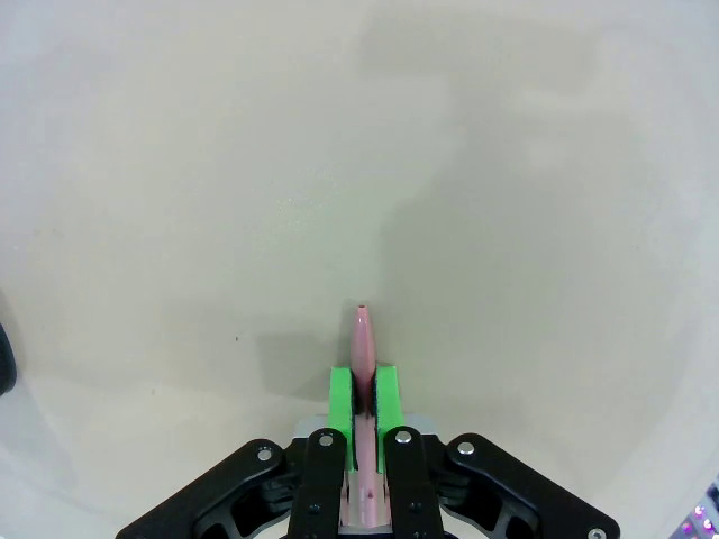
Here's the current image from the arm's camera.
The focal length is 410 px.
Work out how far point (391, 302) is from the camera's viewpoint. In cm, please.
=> Approximately 14.8 centimeters.
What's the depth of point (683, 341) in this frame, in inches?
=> It's about 6.0 inches away.
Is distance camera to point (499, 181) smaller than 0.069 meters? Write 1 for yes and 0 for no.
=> 0
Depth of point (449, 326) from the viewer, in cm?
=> Approximately 15.1 centimeters.
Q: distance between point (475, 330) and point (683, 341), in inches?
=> ~4.4 inches
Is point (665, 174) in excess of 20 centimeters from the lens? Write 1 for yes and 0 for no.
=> 0
